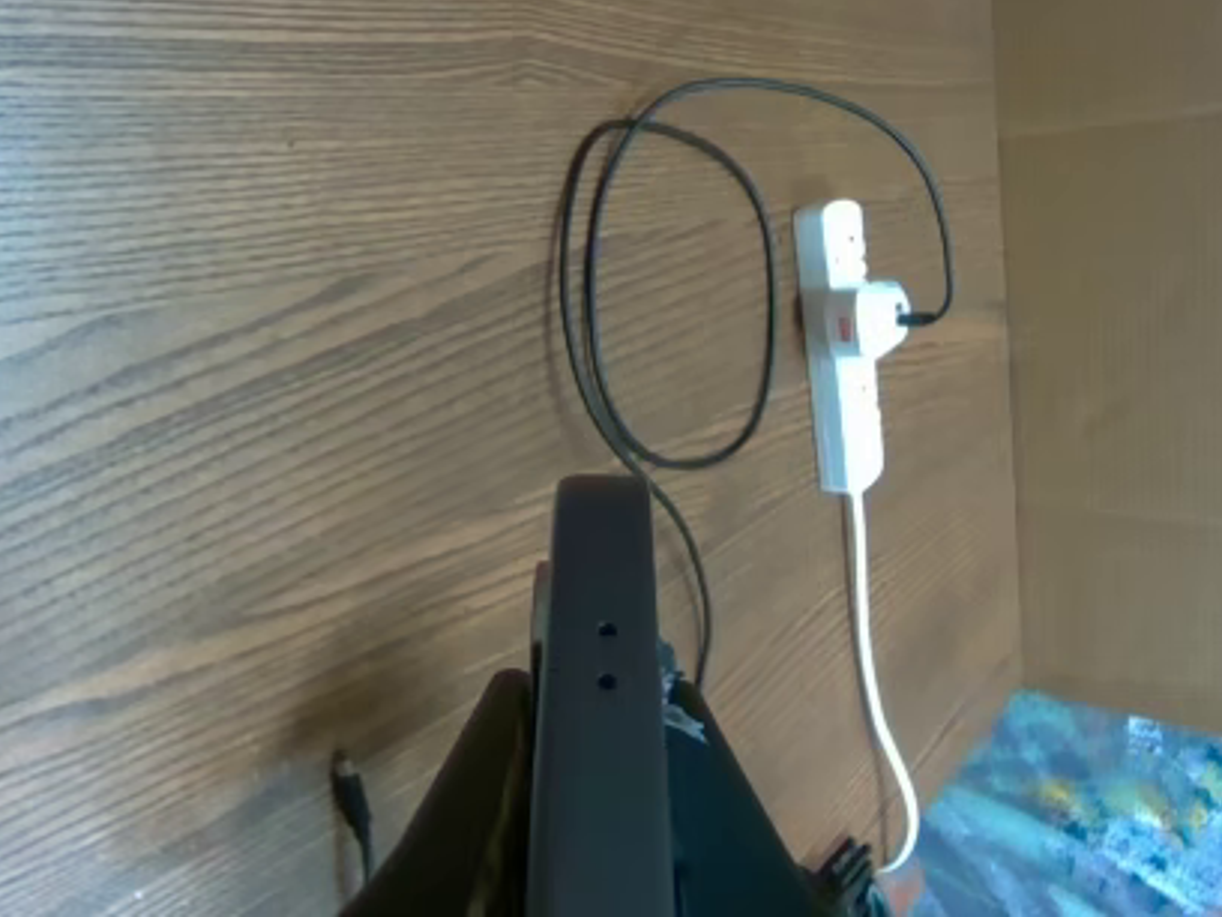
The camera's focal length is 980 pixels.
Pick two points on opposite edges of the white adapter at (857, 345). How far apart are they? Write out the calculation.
Actual size ≈ 20.5 cm
Opposite edges: (843, 201), (872, 481)
Size in pixels = √((872 - 843)² + (481 - 201)²) = 281 px
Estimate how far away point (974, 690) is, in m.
0.957
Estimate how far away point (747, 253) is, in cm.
63.3
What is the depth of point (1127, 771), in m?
1.019
